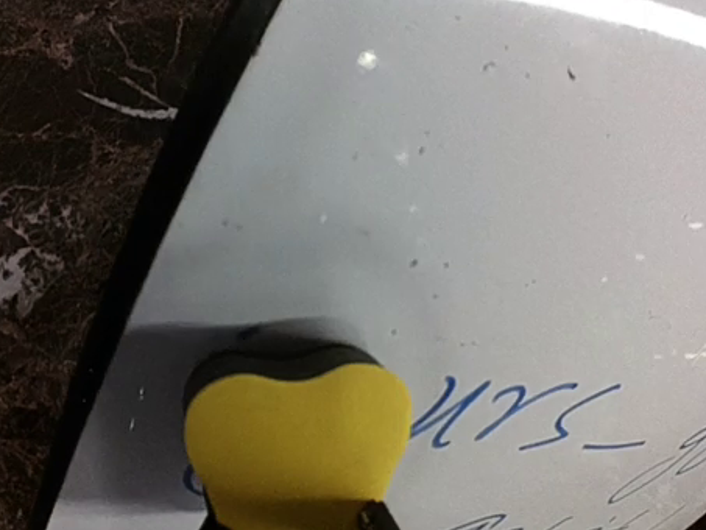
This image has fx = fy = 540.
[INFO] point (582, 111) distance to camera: 84 mm
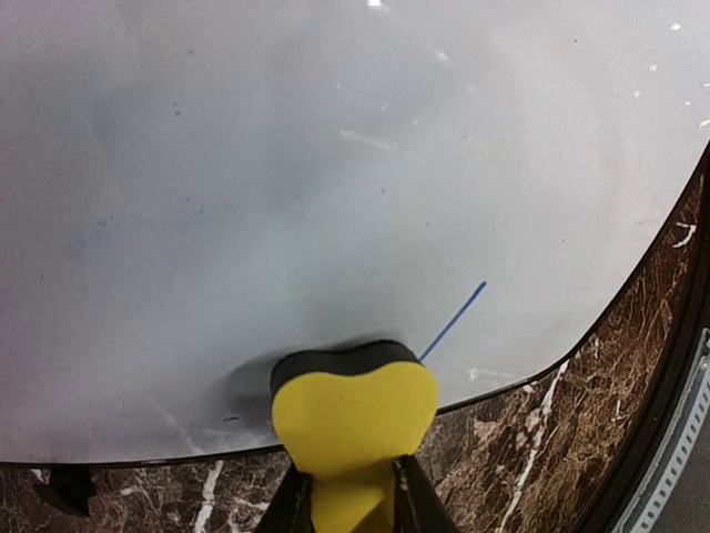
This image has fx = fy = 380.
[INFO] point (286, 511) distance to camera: 65 mm
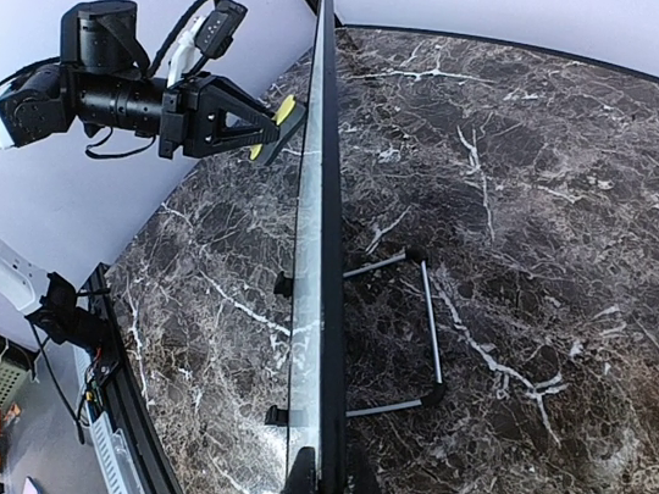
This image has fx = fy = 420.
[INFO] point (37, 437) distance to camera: 607 mm
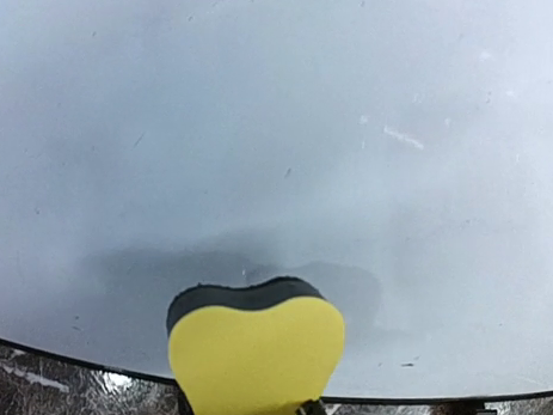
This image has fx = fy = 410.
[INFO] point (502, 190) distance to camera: 118 mm
